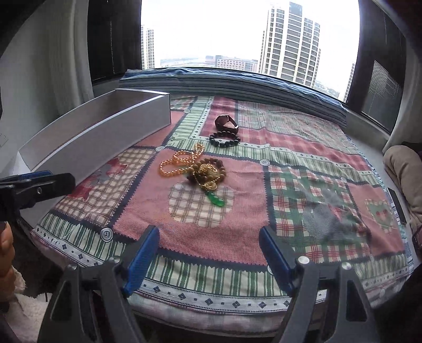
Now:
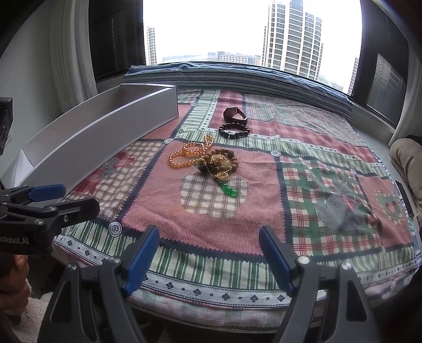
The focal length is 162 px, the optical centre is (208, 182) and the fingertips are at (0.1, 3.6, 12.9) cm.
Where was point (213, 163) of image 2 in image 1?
[202, 172]
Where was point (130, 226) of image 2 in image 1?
[120, 232]
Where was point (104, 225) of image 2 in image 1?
[96, 231]
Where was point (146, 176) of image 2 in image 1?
[137, 184]
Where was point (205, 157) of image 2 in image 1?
[194, 166]
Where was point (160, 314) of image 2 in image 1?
[148, 316]
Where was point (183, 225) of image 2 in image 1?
[170, 233]
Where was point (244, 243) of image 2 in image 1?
[228, 251]
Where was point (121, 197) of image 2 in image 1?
[113, 204]
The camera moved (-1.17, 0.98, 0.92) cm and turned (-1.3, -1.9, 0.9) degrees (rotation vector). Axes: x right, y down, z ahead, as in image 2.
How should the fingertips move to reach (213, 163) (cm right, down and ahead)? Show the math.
Same point in image 1: (202, 172)
Lens distortion: small
Corrected for the turn = (202, 172) rotated by (1.3, 1.9, -0.9) degrees = (207, 168)
Shift in x = 207 − 213 = -6 px, too small to triangulate
Depth ≈ 29.3 cm
Right of the camera = (x − centre x) × depth / focal length = (213 − 208) × 29.3 / 162 = 0.9 cm
Down from the camera = (y − centre y) × depth / focal length = (163 − 182) × 29.3 / 162 = -3.4 cm
Offset = (right, down, depth) − fingertips = (0.9, -3.4, 29.3) − (0.1, 3.6, 12.9) = (0.8, -7.0, 16.4) cm
Between the fingers? no
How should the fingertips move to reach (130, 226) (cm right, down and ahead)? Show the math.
Same point in image 1: (120, 232)
Lens distortion: too large to triangulate
Depth ≈ 20.5 cm
Right of the camera ≈ -11.0 cm
Down from the camera ≈ 6.3 cm
Offset = (right, down, depth) − fingertips = (-11.0, 6.3, 20.5) − (0.1, 3.6, 12.9) = (-11.1, 2.7, 7.6) cm
Between the fingers? no
